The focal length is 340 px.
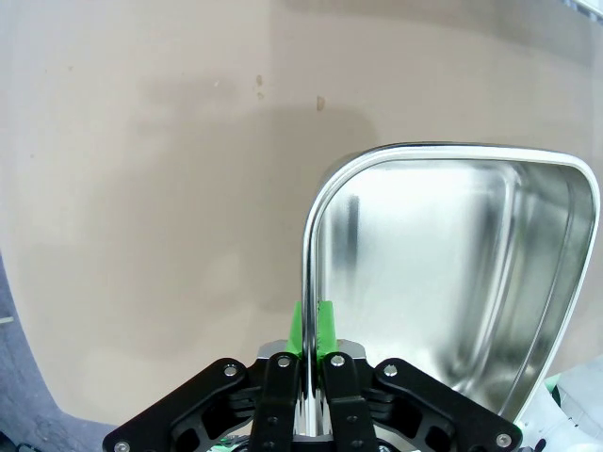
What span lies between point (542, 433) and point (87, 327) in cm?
89.6

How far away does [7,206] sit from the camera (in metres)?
0.28

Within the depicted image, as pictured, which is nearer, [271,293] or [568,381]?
[271,293]

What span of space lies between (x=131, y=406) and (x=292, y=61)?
1.465 feet

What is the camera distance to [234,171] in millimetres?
301

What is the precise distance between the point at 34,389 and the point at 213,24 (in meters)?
1.99

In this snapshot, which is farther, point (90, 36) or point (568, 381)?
point (568, 381)

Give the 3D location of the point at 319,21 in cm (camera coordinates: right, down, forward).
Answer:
(1.7, -18.9, 26.8)

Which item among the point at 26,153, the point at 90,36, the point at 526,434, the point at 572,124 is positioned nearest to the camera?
the point at 90,36

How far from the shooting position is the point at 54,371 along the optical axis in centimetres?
34.4

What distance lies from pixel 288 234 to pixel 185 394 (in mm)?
239

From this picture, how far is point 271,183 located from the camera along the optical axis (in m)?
0.31

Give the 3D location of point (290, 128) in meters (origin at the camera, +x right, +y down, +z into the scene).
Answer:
(-0.009, -0.091, 0.295)

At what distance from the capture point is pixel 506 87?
30.1 cm

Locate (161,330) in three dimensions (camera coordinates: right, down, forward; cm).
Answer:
(-15.2, 10.9, 34.0)

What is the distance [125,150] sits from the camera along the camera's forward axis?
0.28 meters

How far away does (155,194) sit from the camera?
11.77 inches

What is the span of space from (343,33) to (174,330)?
342 millimetres

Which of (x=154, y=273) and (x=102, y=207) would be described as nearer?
(x=102, y=207)

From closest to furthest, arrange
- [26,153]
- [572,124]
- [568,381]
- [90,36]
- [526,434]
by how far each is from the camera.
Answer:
[90,36]
[26,153]
[572,124]
[526,434]
[568,381]

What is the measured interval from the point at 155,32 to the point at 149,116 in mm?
80

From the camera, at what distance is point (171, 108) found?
0.912ft

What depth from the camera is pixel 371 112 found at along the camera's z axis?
0.30 metres
